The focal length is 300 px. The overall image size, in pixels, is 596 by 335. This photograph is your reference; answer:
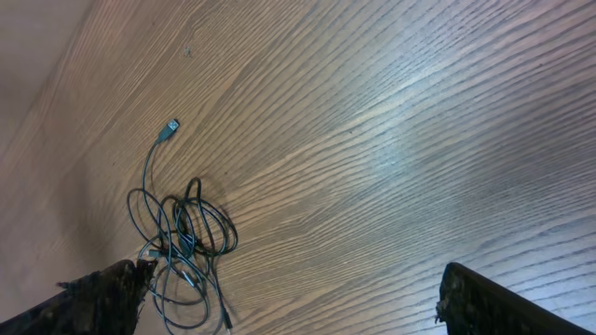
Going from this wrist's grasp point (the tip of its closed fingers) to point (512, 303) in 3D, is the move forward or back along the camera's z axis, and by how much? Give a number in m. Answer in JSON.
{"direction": "back", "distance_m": 0.027}

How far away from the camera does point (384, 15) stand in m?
0.28

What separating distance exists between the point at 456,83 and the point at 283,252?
272 millimetres

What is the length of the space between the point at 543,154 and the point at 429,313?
188mm

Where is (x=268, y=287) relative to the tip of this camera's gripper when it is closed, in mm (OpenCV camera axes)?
(-36, 130, 316)

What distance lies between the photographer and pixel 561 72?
23.0cm

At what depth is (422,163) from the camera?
11.42 inches

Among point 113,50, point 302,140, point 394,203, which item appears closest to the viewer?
point 394,203

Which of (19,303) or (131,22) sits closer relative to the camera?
(131,22)

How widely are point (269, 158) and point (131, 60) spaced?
0.916 feet

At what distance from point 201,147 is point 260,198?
0.11 m

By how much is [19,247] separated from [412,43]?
1.05 meters

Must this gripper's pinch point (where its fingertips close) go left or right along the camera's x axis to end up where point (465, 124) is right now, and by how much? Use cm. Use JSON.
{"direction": "right", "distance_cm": 15.1}

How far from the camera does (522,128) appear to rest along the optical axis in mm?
248

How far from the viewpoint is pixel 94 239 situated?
1.990 feet

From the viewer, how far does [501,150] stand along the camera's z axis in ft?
0.84

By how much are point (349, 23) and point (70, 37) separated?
1.653 ft

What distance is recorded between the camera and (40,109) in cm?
61.5

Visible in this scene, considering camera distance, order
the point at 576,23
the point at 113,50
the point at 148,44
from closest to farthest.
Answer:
the point at 576,23
the point at 148,44
the point at 113,50

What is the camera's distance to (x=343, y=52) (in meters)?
0.31

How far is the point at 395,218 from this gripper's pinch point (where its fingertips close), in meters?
0.24

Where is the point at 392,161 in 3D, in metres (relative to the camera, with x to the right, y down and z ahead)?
(0.098, -0.005, 0.303)

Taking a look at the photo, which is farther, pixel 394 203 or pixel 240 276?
pixel 240 276

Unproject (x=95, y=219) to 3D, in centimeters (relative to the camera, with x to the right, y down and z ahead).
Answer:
(-39.4, 10.4, 59.1)

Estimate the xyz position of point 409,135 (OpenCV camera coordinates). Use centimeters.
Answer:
(11.0, -3.0, 29.1)

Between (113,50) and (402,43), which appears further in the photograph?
(113,50)

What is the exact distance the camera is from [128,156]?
50.3 cm
